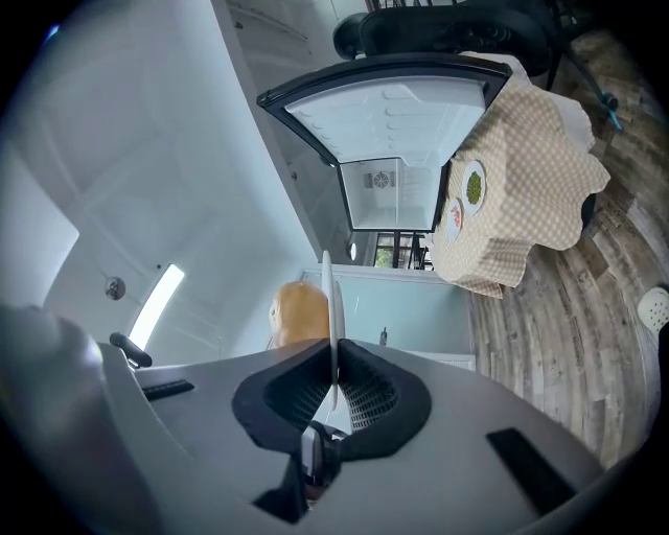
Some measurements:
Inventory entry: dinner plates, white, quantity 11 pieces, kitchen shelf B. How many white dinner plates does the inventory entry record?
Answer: The entry records 11 pieces.
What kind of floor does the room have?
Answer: Grey-brown wood-look planks
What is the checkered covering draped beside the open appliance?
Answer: Tablecloth
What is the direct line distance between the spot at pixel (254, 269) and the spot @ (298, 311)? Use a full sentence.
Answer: The 3D distance between the spot at pixel (254, 269) and the spot @ (298, 311) comes to 3.08 meters.
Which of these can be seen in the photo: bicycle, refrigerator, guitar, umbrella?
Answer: Refrigerator
